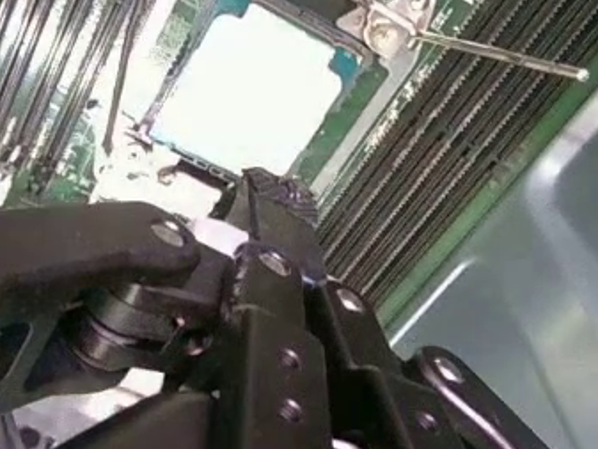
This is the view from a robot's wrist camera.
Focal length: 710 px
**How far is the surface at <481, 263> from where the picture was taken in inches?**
I'd estimate 9.5 inches.

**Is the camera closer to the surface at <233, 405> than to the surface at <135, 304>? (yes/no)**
Yes

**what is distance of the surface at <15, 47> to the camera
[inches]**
About 8.0 inches from the camera.

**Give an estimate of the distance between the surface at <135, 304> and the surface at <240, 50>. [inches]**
Approximately 4.7 inches.

